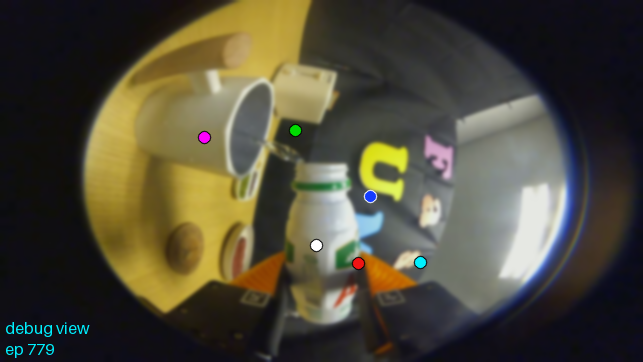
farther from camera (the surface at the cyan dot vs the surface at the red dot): surface at the cyan dot
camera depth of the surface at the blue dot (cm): 89
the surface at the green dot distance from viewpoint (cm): 82
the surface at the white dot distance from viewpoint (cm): 9
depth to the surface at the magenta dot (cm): 7
